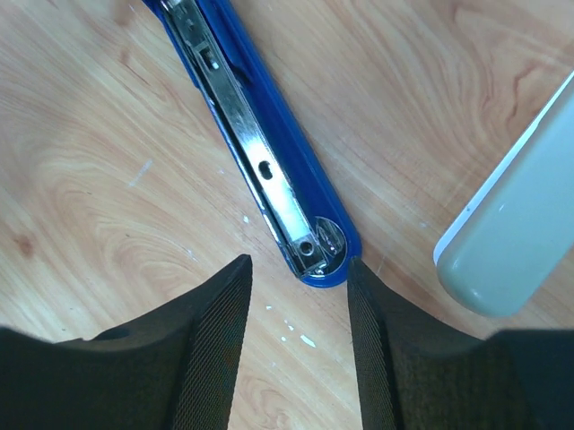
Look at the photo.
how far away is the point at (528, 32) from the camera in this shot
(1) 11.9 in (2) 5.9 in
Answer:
2
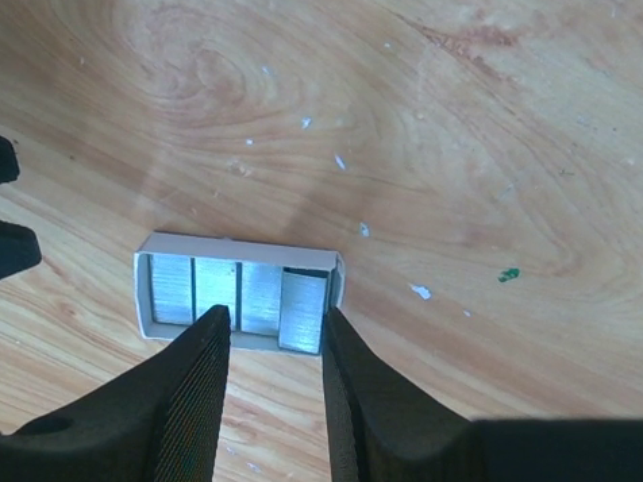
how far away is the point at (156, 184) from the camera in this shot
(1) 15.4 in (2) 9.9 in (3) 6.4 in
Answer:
3
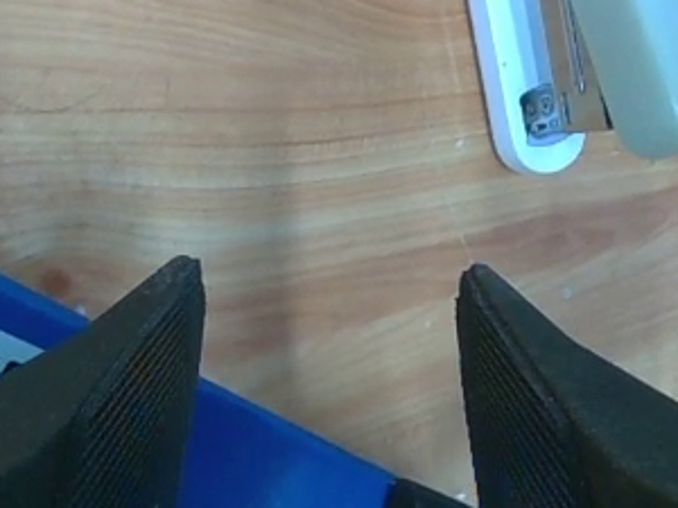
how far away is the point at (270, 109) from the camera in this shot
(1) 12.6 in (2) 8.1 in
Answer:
2
